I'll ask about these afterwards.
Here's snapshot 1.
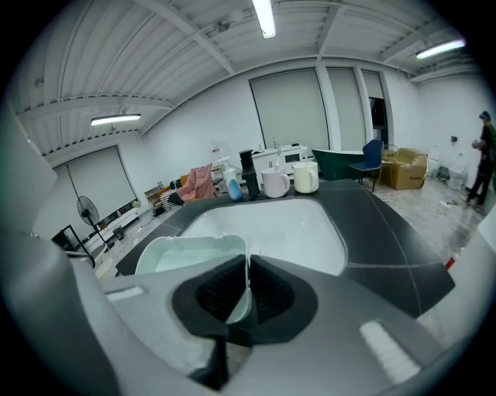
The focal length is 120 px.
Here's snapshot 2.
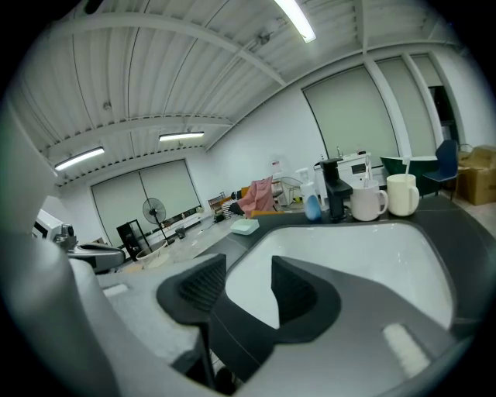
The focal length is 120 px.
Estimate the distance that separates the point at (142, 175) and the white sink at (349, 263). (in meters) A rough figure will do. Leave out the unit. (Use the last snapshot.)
4.9
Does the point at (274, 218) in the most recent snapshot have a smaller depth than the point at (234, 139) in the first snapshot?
yes
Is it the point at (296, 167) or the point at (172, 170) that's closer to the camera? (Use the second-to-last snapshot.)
point at (296, 167)
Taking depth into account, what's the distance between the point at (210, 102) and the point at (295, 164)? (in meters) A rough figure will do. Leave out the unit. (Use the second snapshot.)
2.5
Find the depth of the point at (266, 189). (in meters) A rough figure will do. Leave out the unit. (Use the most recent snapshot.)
2.2
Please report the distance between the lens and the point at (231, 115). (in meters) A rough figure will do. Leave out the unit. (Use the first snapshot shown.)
2.5
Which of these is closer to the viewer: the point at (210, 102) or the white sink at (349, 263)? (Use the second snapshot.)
white sink at (349, 263)
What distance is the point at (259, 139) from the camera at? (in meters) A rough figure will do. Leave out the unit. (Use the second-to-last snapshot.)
2.6
